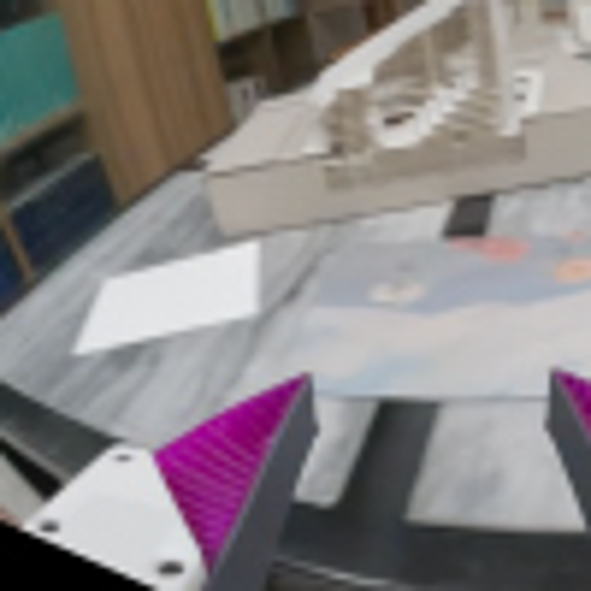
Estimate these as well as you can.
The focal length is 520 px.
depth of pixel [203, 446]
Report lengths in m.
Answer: 0.125
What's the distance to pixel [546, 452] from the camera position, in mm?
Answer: 279
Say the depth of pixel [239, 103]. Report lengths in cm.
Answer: 229.5
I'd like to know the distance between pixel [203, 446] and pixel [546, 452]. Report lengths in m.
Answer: 0.236
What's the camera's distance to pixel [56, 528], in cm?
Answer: 8.4
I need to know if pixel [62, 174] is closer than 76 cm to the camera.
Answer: no
